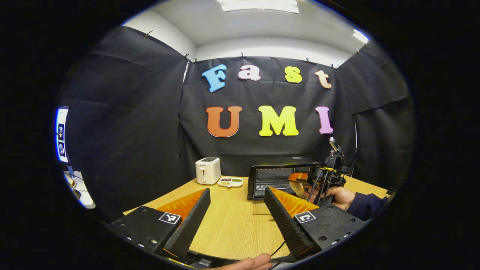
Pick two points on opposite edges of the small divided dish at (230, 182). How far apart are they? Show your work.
Actual size ≈ 14.6 cm
Opposite edges: (217, 182), (243, 182)
Size in pixels = 243 - 217 = 26 px
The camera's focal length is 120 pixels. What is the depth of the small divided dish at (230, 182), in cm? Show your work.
Depth = focal length × actual size / size in pixels = 120 × 14.6 / 26 = 67.4 cm
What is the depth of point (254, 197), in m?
0.430
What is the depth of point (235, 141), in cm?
91.7
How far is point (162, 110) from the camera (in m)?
0.737
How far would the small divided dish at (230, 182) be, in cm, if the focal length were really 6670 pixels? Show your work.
Depth = focal length × actual size / size in pixels = 6670 × 14.6 / 26 = 3745.5 cm
